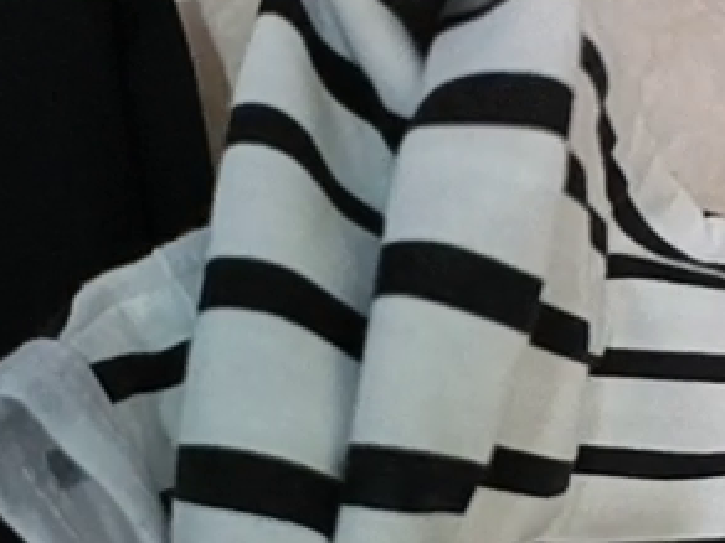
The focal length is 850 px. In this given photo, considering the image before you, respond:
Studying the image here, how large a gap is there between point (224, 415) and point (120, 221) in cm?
15.2

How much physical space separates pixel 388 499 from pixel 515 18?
0.159ft

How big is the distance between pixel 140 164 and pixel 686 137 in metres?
0.155

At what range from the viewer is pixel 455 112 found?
0.081m

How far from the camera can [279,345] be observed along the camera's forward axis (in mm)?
83

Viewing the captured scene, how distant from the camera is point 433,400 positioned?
0.255ft

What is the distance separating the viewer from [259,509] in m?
0.078

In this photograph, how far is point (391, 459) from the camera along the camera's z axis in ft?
0.253

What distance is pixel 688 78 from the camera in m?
0.234

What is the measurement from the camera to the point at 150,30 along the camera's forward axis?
0.811 ft

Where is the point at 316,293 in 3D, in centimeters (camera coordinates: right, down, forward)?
(-0.5, 0.2, 8.5)

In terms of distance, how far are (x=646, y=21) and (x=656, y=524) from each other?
0.486 feet

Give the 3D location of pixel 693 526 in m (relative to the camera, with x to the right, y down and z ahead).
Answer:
(0.080, 0.058, 0.184)

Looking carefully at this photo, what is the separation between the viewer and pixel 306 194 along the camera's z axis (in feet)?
0.284

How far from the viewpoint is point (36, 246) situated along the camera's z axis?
22.9 centimetres

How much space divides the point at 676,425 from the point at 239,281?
14.3cm

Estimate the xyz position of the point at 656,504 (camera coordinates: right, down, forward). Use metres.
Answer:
(0.071, 0.054, 0.188)
